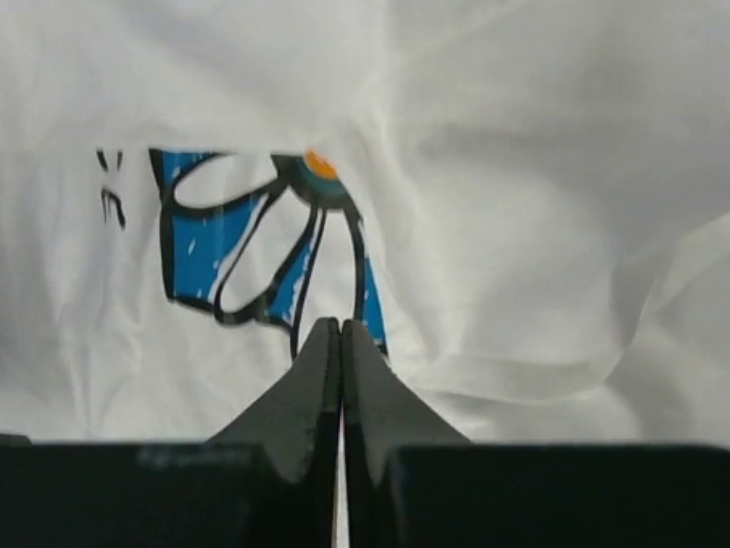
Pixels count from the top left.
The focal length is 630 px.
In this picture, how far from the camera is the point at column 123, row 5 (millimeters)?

Approximately 305 mm

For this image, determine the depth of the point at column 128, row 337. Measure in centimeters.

Approximately 36 cm

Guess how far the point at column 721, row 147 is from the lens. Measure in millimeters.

Approximately 254 mm

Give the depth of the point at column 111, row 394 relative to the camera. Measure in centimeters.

Approximately 37 cm

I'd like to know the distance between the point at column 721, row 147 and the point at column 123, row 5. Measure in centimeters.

Approximately 28 cm

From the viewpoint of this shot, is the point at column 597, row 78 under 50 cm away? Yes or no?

Yes

